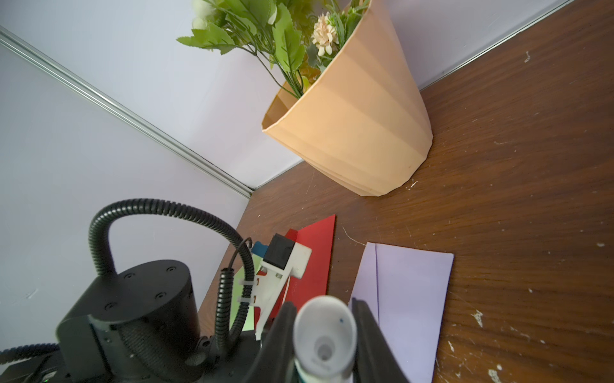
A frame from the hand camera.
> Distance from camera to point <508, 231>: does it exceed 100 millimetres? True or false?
true
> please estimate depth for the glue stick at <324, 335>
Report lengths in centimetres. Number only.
6.9
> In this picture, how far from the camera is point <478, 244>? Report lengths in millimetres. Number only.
216
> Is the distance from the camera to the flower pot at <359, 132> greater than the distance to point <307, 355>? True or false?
true
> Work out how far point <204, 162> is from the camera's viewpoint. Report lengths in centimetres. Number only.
78.8
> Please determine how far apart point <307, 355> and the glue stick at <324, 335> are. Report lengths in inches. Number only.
0.3
